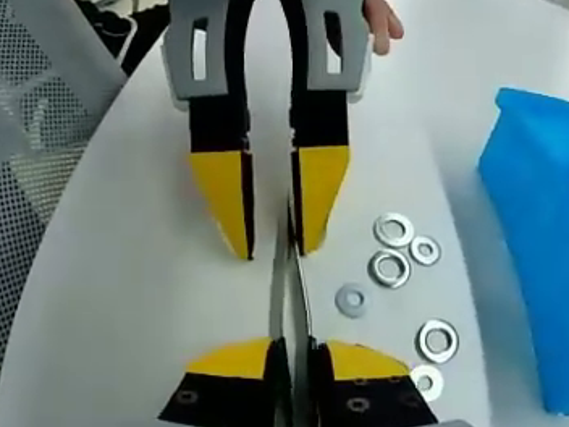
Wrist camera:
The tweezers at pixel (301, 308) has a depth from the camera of 5.4 inches.
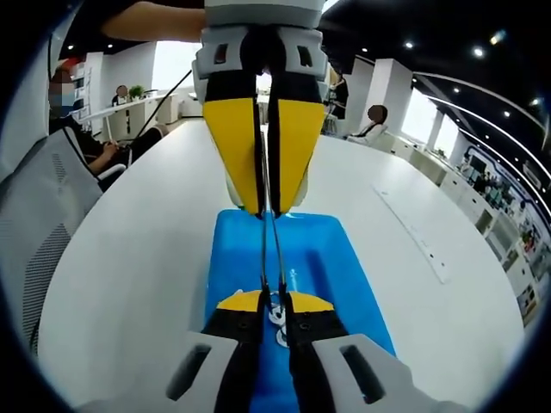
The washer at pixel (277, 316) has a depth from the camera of 5.5 inches.
